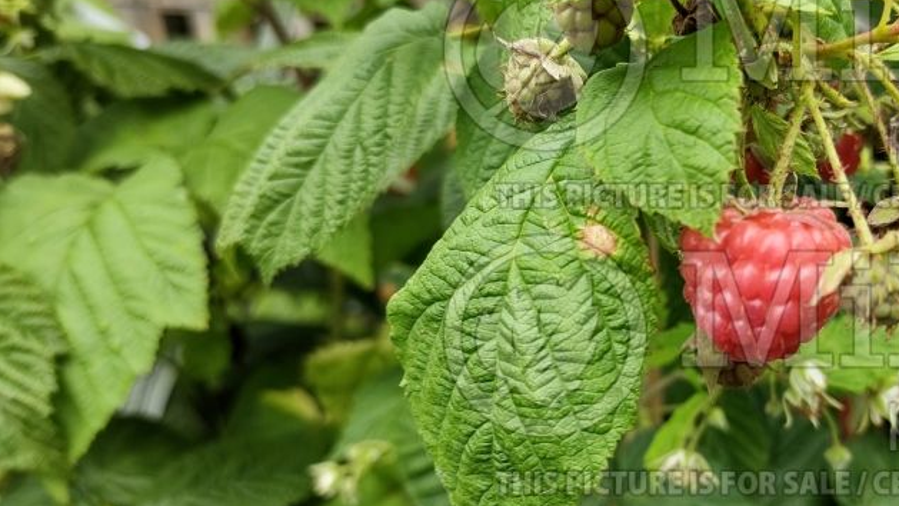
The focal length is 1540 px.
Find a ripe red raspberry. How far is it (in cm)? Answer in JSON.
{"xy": [762, 278], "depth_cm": 18.9}
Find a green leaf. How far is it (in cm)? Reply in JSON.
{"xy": [525, 338], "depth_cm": 20.2}
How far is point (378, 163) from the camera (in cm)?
26.4
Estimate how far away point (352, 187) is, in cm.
26.3
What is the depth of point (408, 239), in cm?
38.0
